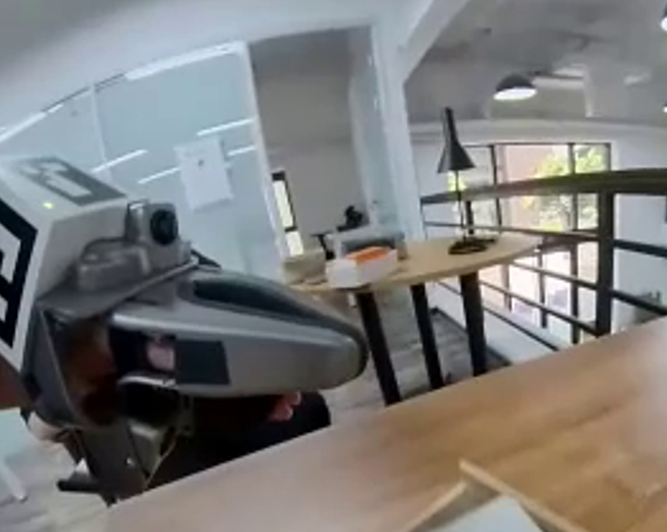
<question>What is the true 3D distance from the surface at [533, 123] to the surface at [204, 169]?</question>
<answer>That's roughly 451.5 centimetres.</answer>
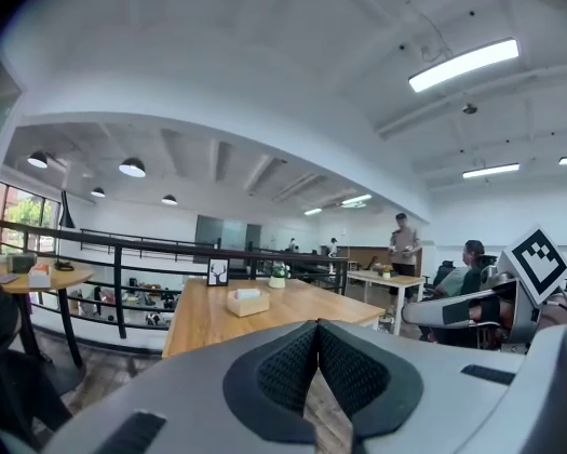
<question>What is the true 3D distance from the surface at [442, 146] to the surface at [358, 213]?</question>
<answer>That's roughly 377.7 centimetres.</answer>
